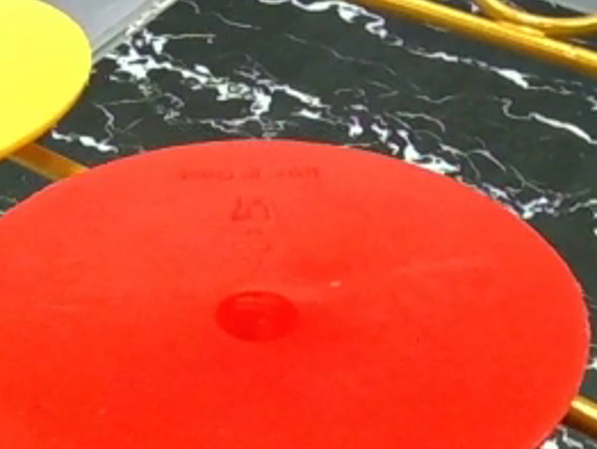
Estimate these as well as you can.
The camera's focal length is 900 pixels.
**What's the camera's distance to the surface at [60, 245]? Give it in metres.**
0.112

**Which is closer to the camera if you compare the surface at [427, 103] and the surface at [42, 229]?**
surface at [42, 229]

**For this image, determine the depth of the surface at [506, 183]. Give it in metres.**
0.620

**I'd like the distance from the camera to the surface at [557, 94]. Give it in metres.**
0.685

